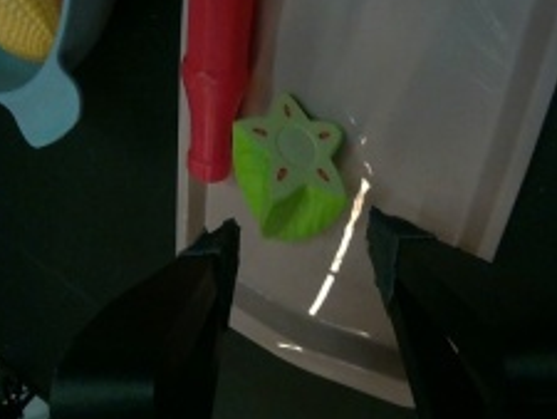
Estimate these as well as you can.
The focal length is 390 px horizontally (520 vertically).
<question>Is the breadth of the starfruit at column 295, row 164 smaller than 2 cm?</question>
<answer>nope</answer>
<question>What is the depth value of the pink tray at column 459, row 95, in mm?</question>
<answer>153 mm</answer>
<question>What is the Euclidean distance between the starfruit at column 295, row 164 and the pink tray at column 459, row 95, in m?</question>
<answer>0.068 m</answer>
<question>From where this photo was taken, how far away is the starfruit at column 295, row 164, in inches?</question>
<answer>6.2 in</answer>
